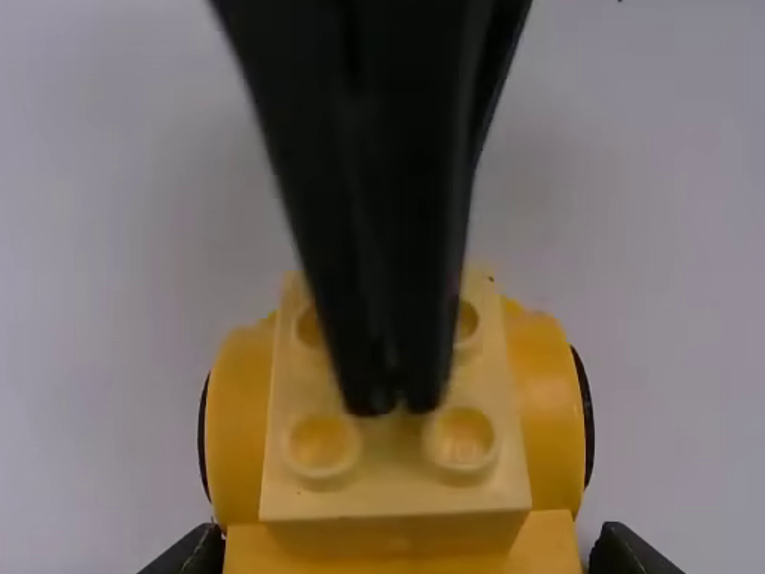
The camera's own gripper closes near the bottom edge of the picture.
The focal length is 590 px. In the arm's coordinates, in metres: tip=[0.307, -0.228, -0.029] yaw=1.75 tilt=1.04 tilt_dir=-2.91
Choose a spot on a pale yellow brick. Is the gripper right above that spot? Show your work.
Pale yellow brick: at (395, 476)
Where the gripper would land: (402, 559)
Gap right in the picture ≈ 0.002 m
Gap up in the picture ≈ 0.003 m
Picture right, in the arm's axes = (cos(yaw), sin(yaw)) = (cos(1.75), sin(1.75)) = (-0.178, 0.984)
Picture up, in the arm's axes = (-sin(yaw), cos(yaw)) = (-0.984, -0.178)
Move = gap right × picture right + gap up × picture up = 0.002 × (-0.178, 0.984) + 0.003 × (-0.984, -0.178) = (-0.003, 0.001) m
Goal = tip + move = (0.307, -0.228) + (-0.003, 0.001) = (0.304, -0.227) m
Distance to move = √((-0.003)² + 0.001²) = 0.003 m
Lined up (within 0.02 m)? 0.003 < 0.02, so yes
